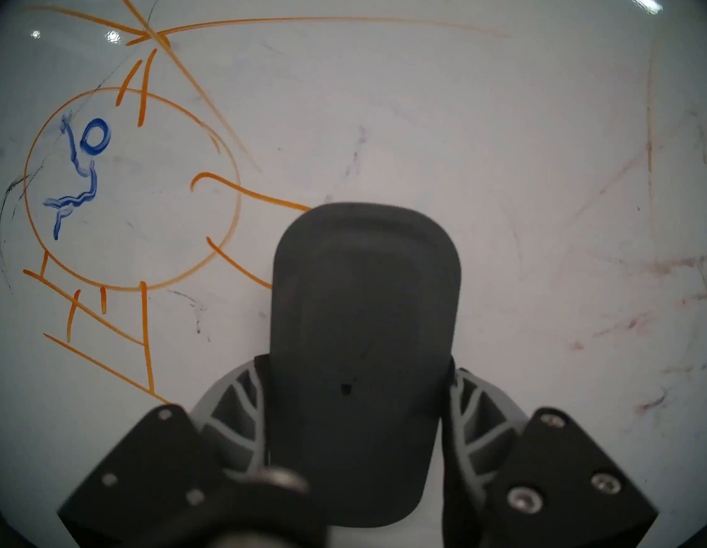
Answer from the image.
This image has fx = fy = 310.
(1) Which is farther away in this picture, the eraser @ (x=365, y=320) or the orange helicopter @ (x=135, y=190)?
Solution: the orange helicopter
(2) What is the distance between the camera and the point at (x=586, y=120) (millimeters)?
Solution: 98 millimeters
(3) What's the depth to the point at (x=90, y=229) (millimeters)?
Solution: 123 millimeters
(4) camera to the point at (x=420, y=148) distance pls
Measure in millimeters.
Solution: 106 millimeters
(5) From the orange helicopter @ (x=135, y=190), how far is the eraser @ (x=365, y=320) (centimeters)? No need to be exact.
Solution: 11 centimeters
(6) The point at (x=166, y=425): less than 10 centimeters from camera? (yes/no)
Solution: yes
